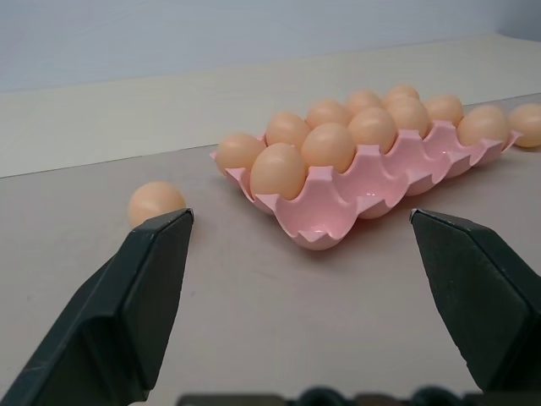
The depth of the spot at pixel (374, 176) is 24.0 centimetres.
Comparing the spot at pixel (262, 307) and the spot at pixel (69, 166), the smaller distance from the camera belongs to the spot at pixel (262, 307).
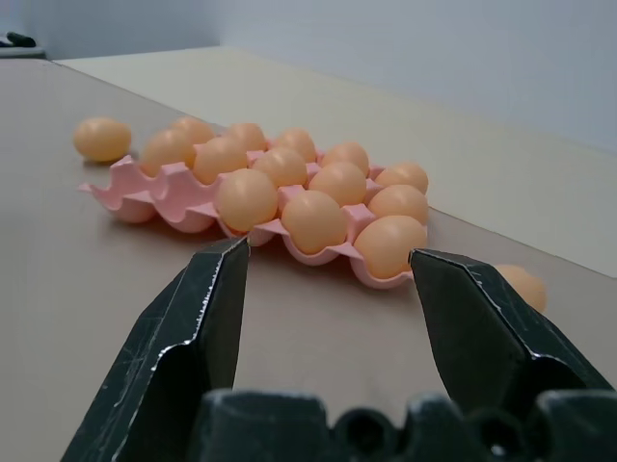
The depth of the spot at pixel (103, 87) is 56.8 centimetres.
Comparing the spot at pixel (417, 269) and the spot at pixel (220, 24), the smaller distance from the camera belongs to the spot at pixel (417, 269).
